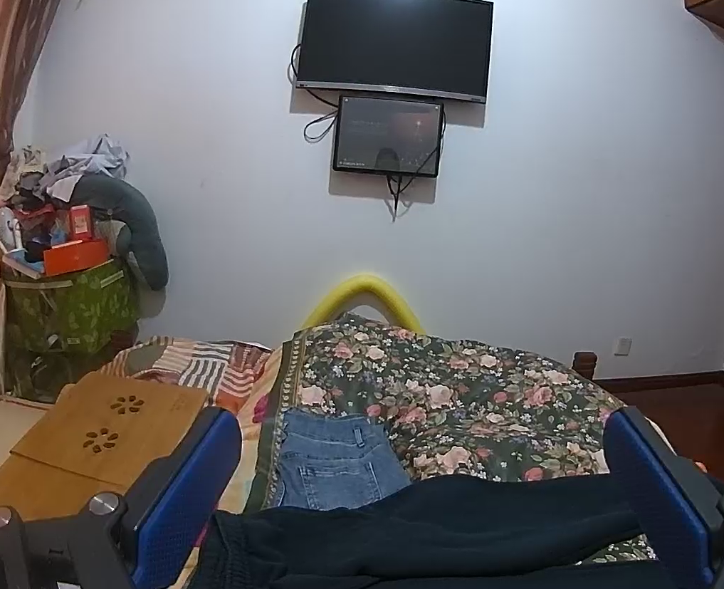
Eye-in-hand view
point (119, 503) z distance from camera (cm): 8
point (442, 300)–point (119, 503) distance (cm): 176
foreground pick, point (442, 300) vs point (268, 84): point (268, 84)
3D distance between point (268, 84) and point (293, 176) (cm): 39
